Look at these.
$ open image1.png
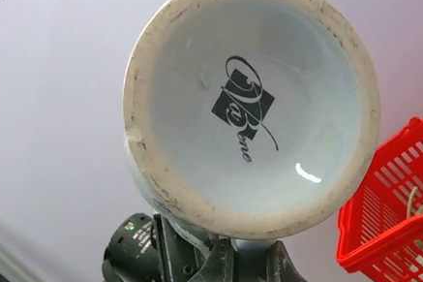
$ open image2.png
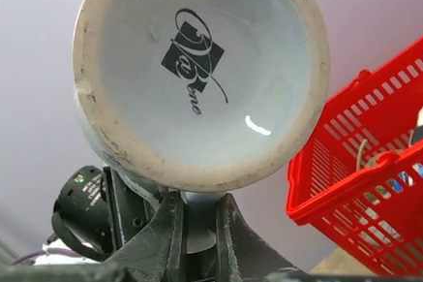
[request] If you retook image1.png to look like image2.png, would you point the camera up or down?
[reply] Down
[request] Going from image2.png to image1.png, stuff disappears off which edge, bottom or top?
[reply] Bottom
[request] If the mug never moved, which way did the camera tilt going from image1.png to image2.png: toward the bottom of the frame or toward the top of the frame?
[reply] Toward the bottom of the frame
